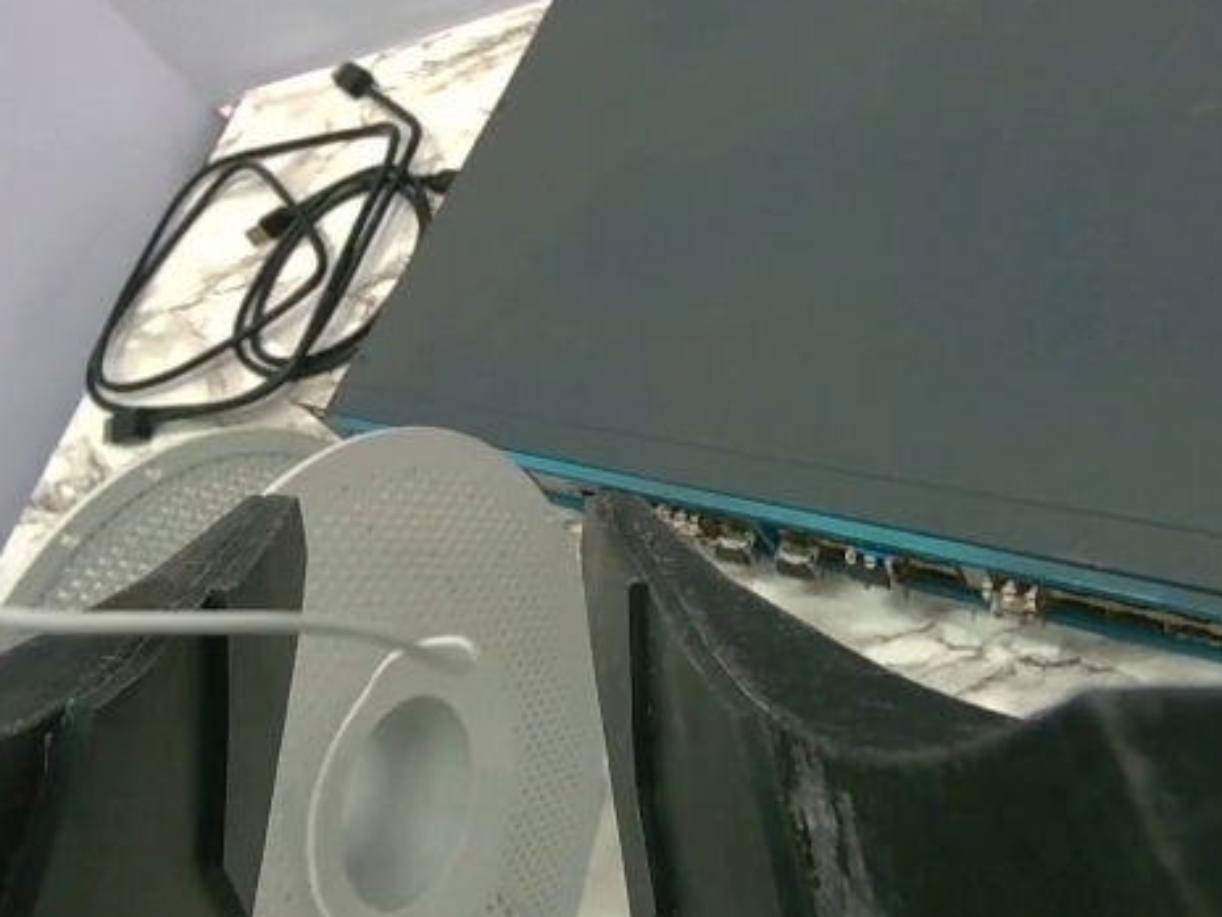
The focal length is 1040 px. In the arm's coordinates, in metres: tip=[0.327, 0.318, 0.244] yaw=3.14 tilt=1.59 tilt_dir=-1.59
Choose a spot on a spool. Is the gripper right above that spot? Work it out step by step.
Spool: pixel (456, 823)
Where the gripper would land: (829, 858)
Offset right in the image ≈ -0.092 m
Offset up in the image ≈ 0.016 m
Image right, in the arm's axes = (cos(yaw), sin(yaw)) = (cos(3.14), sin(3.14)) = (-1.000, 0.002)
Image up, in the arm's axes = (-sin(yaw), cos(yaw)) = (-0.002, -1.000)
Move = offset right × image right + offset up × image up = -0.092 × (-1.000, 0.002) + 0.016 × (-0.002, -1.000) = (0.092, -0.016) m
New position = tip + move = (0.327, 0.318) + (0.092, -0.016) = (0.419, 0.302) m
Length of the move = √(0.092² + (-0.016)²) = 0.093 m
Lined up (within 0.02 m)? 0.093 ≥ 0.02, so no
